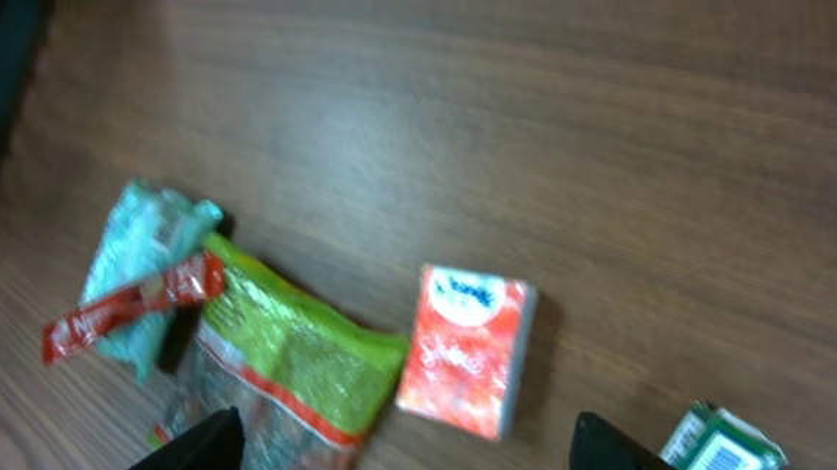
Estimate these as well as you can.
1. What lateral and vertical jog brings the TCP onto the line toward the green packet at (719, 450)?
Roughly 11.7 centimeters to the right and 6.6 centimeters down.
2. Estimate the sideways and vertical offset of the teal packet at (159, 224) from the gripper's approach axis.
To center the teal packet at (159, 224) on the tool axis, the gripper moves 16.4 centimeters to the left and 3.6 centimeters down.
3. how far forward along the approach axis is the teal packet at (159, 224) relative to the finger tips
Approximately 21.9 centimeters.
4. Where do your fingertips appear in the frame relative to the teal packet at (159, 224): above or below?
In the frame, the fingertips are below the teal packet at (159, 224).
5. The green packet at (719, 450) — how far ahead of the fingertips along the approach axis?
I'd say 5.8 centimeters.
